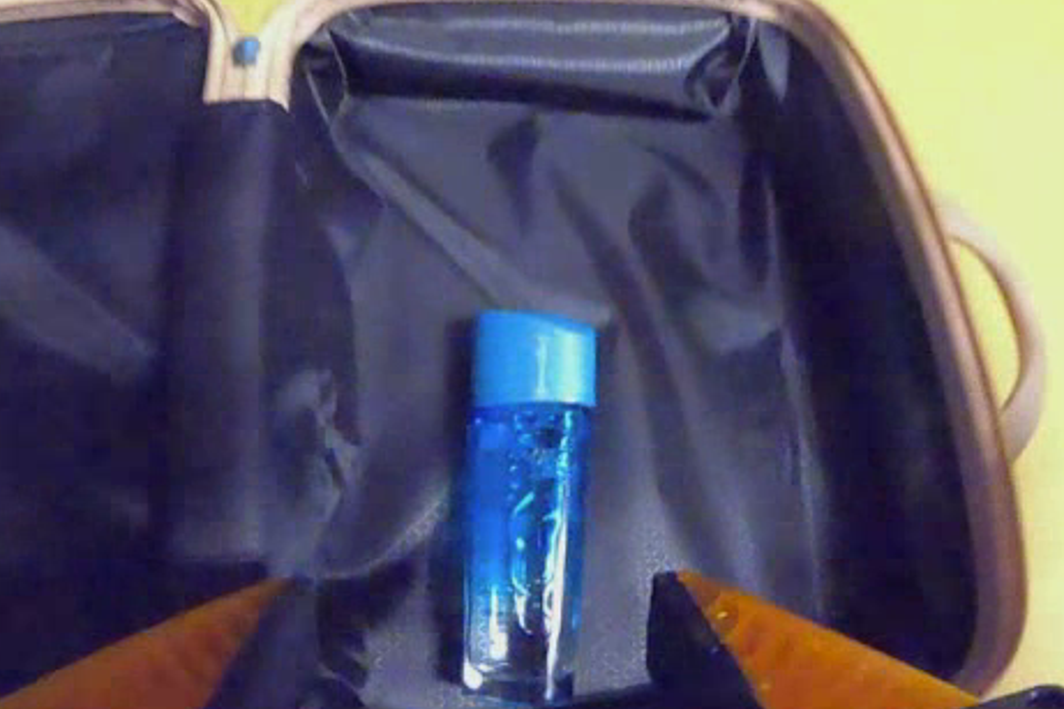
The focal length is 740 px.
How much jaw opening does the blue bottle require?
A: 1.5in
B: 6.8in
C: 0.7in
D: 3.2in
A
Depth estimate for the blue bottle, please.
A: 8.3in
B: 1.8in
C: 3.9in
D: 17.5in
A
